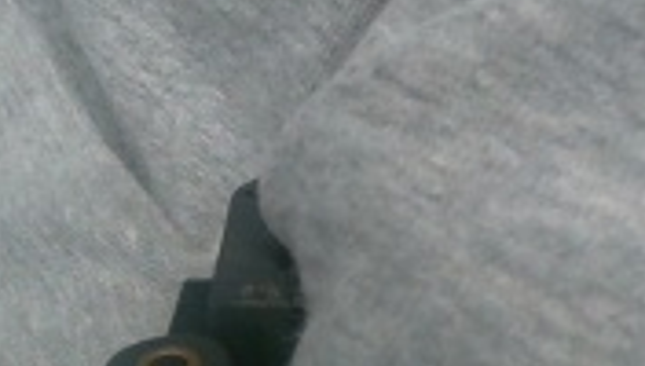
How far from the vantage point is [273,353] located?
0.081 m

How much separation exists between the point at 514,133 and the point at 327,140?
21 millimetres

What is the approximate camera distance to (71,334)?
0.113 metres

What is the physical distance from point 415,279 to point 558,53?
26mm

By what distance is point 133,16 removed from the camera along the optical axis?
13.1 cm

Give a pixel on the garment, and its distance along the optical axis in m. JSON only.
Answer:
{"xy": [643, 206], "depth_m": 0.068}

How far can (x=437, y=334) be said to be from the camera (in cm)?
6.9

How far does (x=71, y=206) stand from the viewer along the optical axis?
13.0 centimetres

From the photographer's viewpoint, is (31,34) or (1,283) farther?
(31,34)

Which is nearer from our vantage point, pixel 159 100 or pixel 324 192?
pixel 324 192

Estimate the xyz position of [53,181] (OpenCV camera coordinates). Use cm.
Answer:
(-4.6, 0.0, 13.5)

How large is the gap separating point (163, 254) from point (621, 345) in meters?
0.073

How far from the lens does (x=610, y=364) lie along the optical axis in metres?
0.062

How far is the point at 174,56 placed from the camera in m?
0.127

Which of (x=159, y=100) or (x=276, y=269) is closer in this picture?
(x=276, y=269)

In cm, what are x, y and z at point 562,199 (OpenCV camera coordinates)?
(2.1, 0.1, 7.1)

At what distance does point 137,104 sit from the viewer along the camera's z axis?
5.10 inches

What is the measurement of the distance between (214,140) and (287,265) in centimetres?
3.7
